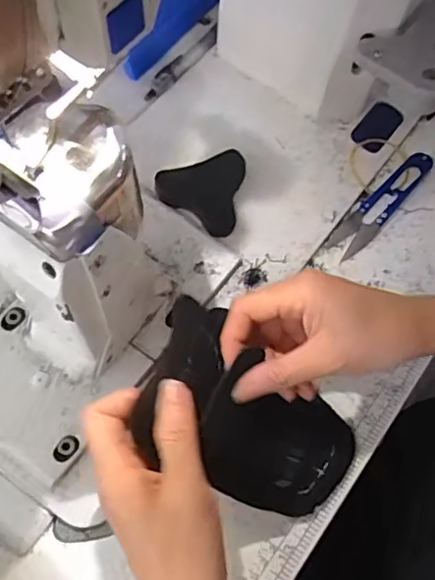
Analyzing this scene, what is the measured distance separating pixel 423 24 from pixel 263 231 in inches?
7.18

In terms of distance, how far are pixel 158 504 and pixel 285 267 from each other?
0.712 feet

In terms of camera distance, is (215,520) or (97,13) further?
(215,520)

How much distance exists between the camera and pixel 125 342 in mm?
398

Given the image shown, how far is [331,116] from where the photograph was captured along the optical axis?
0.481m

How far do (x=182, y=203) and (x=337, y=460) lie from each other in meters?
0.219

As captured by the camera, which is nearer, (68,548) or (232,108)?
(68,548)

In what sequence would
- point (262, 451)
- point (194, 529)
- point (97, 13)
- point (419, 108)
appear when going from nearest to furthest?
point (97, 13) → point (194, 529) → point (262, 451) → point (419, 108)

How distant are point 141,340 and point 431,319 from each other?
0.633 feet

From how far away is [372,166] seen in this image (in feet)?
1.556

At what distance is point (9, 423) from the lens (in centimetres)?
38.1

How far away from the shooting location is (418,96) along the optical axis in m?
0.386

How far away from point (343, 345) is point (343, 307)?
0.021 m

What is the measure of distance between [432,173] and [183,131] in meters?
0.206

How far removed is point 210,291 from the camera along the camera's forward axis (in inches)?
16.38

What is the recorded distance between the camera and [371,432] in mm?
379

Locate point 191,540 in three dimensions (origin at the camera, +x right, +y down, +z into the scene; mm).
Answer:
(-12, 117, 267)

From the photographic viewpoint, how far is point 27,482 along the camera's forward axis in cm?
37.1

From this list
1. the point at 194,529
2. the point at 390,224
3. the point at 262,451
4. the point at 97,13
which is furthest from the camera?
the point at 390,224

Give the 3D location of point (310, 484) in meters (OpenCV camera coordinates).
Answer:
(0.060, 0.124, 0.359)

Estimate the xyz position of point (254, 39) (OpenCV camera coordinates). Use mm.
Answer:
(35, -223, 528)

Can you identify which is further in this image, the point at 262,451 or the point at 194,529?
the point at 262,451

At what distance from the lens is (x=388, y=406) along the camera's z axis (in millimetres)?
385
